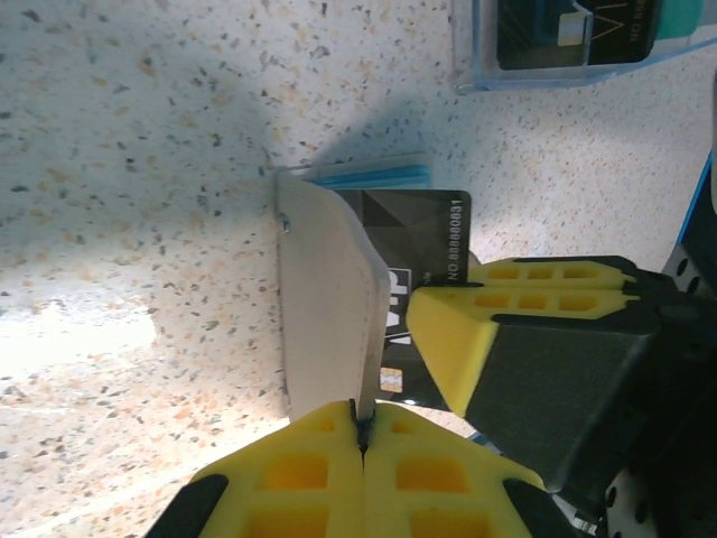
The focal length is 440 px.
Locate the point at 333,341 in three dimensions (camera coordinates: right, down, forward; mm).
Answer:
(-6, 18, 105)

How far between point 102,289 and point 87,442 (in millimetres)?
49

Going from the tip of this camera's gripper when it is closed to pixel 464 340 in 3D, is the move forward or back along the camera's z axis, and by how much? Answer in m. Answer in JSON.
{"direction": "forward", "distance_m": 0.032}

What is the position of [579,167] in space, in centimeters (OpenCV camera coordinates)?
(14.7, -6.7, 28.7)

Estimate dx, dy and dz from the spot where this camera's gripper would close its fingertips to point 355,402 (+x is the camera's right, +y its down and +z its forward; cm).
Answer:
(-0.2, -0.8, -0.7)

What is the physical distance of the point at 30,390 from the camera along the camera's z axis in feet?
0.374

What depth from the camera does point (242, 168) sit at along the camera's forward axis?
0.133 m

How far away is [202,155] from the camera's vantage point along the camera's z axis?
0.123m

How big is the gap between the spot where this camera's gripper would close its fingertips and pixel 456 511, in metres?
0.039

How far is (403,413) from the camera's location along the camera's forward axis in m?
0.084

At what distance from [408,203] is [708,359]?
0.087 metres

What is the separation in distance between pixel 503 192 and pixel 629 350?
0.146 metres

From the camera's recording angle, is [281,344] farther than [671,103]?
No

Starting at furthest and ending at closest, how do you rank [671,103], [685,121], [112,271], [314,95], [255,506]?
[685,121] → [671,103] → [314,95] → [112,271] → [255,506]

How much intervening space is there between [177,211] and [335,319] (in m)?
0.058

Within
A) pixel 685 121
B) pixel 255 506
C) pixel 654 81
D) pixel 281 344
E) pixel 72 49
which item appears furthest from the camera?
pixel 685 121

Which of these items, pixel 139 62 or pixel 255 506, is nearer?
pixel 255 506

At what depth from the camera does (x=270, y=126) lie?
134mm

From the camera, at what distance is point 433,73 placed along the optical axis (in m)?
0.171

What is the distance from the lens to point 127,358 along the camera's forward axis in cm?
12.8

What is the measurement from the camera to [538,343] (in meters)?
0.113

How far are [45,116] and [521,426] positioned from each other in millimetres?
144

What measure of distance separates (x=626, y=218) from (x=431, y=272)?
32.3 cm

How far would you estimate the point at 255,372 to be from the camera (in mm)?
162

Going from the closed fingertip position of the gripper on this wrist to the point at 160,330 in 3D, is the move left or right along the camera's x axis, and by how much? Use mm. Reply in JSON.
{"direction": "left", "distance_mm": 61}

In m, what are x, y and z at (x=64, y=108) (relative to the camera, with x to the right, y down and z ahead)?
(-0.068, -0.037, 0.099)

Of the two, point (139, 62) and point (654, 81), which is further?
point (654, 81)
